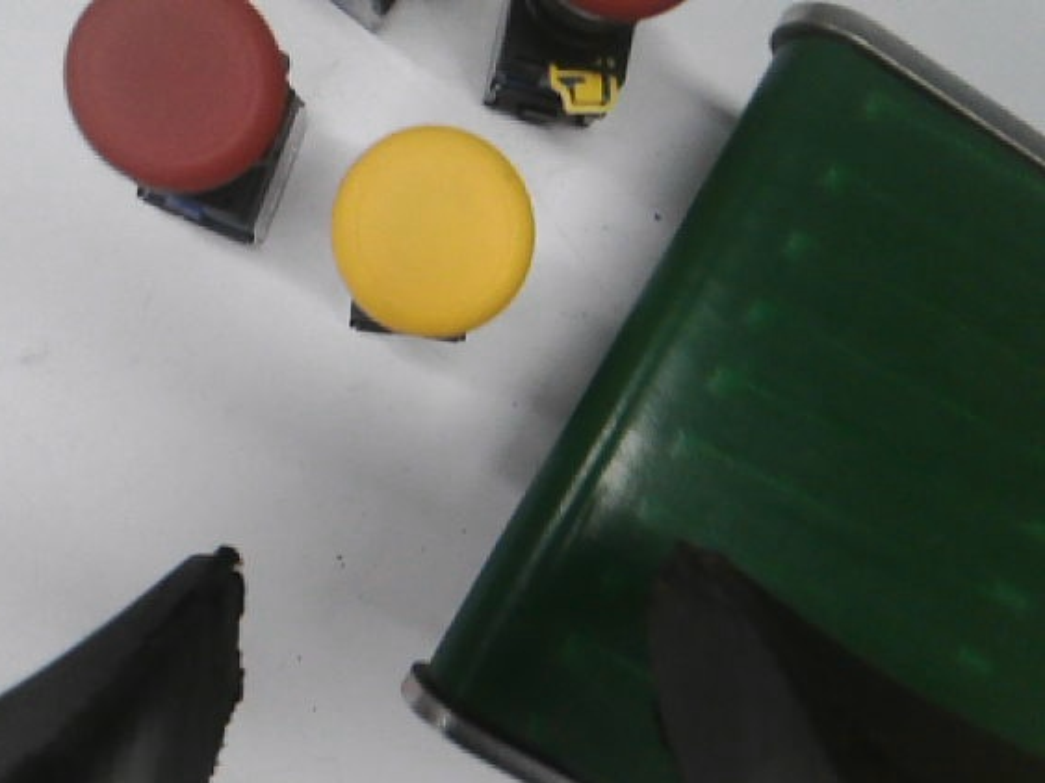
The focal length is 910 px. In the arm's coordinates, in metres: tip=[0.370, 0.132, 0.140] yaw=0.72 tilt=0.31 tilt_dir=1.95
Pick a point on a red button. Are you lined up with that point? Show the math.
Red button: at (177, 82)
Spot straight below the gripper: (387, 494)
Error right in the image ≈ -0.044 m
Error up in the image ≈ 0.085 m
Image right, in the arm's axes = (cos(yaw), sin(yaw)) = (cos(0.72), sin(0.72)) = (0.752, 0.659)
Image up, in the arm's axes = (-sin(yaw), cos(yaw)) = (-0.659, 0.752)
Move = error right × image right + error up × image up = -0.044 × (0.752, 0.659) + 0.085 × (-0.659, 0.752) = (-0.089, 0.035) m
Target = tip + move = (0.370, 0.132) + (-0.089, 0.035) = (0.281, 0.167) m
Distance to move = √((-0.089)² + 0.035²) = 0.096 m
Lined up (within 0.02 m)? 0.096 ≥ 0.02, so no
